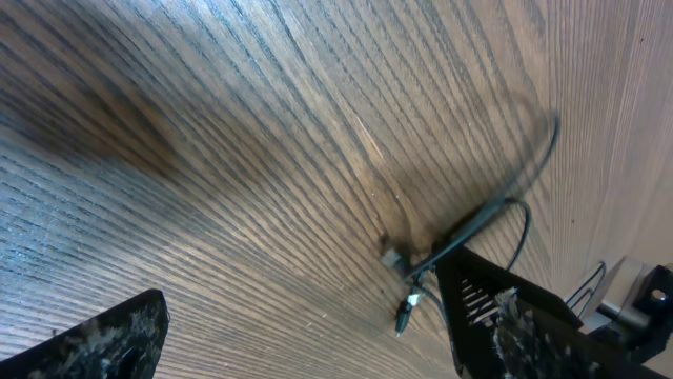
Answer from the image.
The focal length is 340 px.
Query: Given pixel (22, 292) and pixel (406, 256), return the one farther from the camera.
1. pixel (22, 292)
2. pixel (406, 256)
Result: 2
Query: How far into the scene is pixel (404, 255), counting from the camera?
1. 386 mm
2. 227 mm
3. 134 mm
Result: 2
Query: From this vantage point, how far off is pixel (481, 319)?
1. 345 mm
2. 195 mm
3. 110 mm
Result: 2
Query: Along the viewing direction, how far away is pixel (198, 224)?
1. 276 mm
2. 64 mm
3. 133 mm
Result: 3
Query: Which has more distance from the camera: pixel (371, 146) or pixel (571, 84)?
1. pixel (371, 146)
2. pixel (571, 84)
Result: 2
